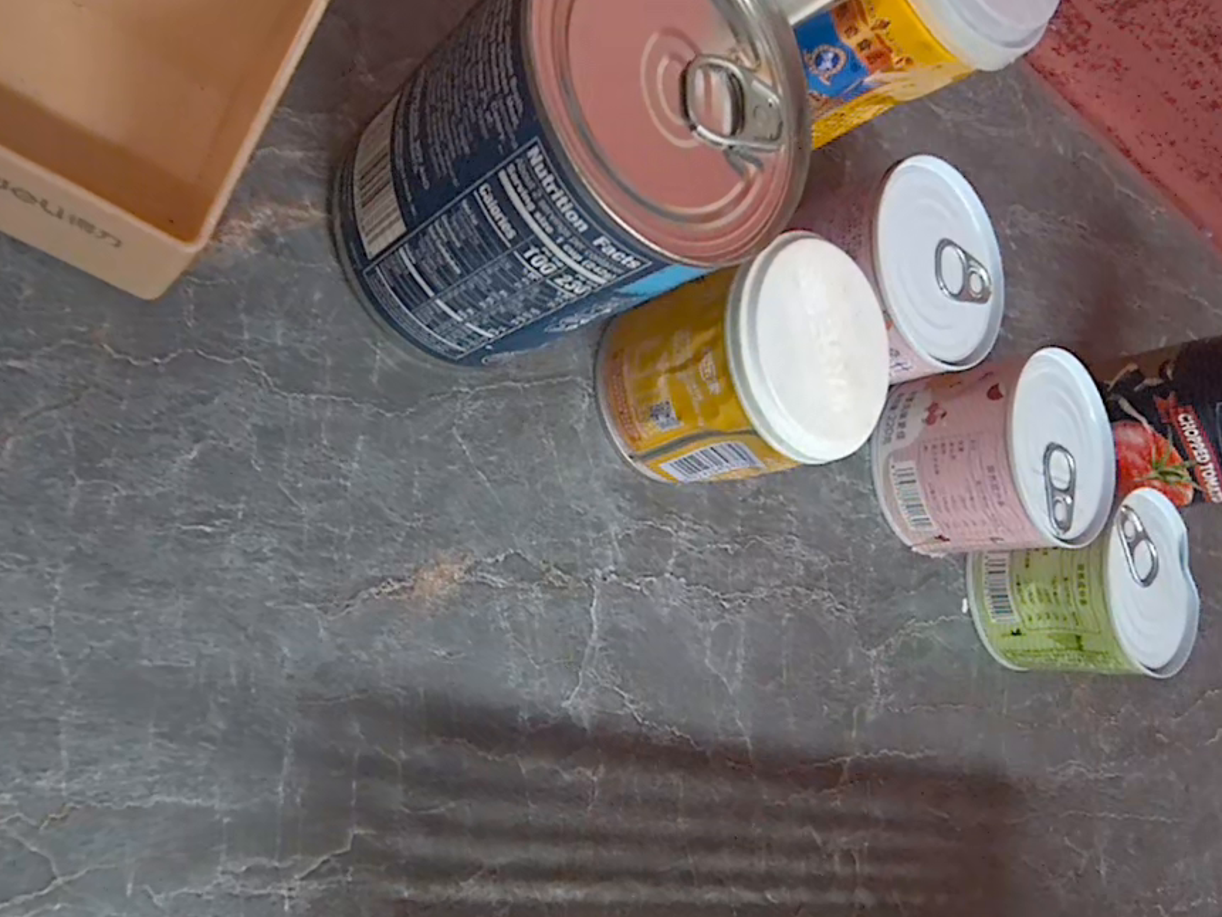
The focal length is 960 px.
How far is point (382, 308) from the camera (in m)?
0.29
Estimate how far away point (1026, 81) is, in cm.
52.0
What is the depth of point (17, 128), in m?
0.24
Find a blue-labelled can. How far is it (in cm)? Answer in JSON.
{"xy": [581, 163], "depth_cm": 20.3}
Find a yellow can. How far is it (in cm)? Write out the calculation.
Pixel: (742, 376)
Edge pixels: (615, 441), (879, 314)
Apparent span = √((879 - 615)² + (441 - 314)²) = 293 px
Real span ≈ 9.2 cm
Distance from the camera = focal length · real span / apparent span = 960 · 9.2 / 293 = 30.1 cm
